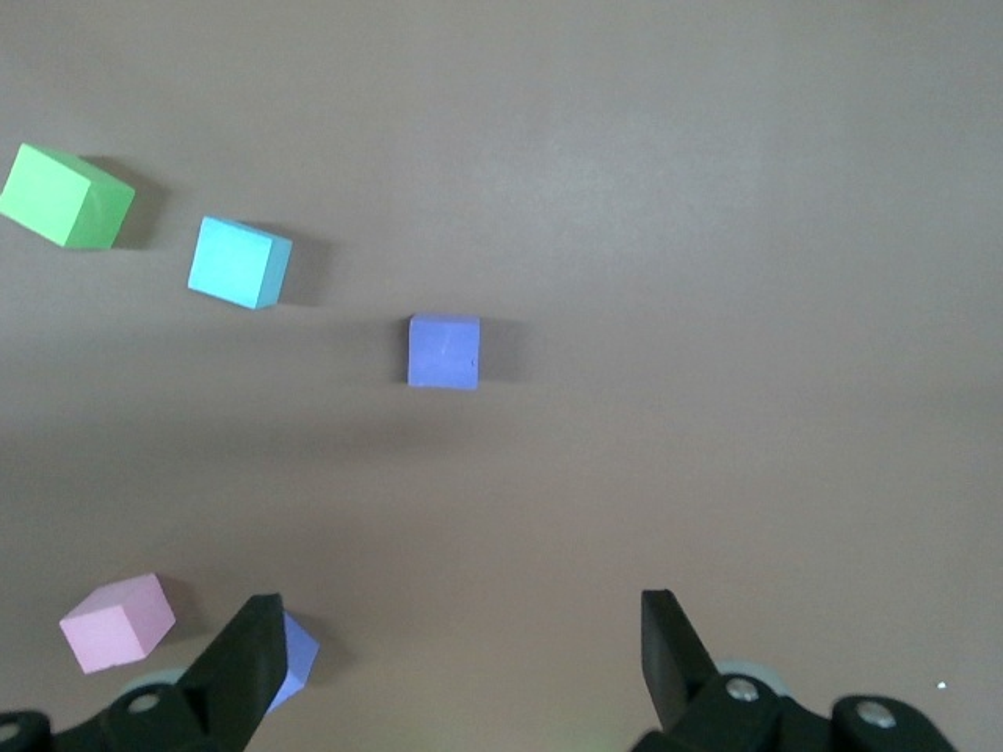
With columns numbered from the right edge, is the column shift that would bring the pale pink block seen at 116,627 to the centre negative or positive?
Negative.
To set a cup at the far right of the pair in the image, next to which object should it go, the light blue block seen at 238,267 or the purple block seen at 444,343?
The purple block.
Moving a pointer rightward across the image, is the green block seen at 57,195 reached after the purple foam cube seen at 301,646?
No.
To line the purple foam cube seen at 301,646 up horizontally with the pale pink block seen at 116,627 in the image, which way should it slide, right or left?
Left.
If you faced the camera, which of your ears, left or right, would be nearer to the light blue block seen at 238,267?
Right.
If this photo were placed immediately to the right of another photo, would the green block seen at 57,195 be closer to the join than to this photo's outer edge?
Yes.
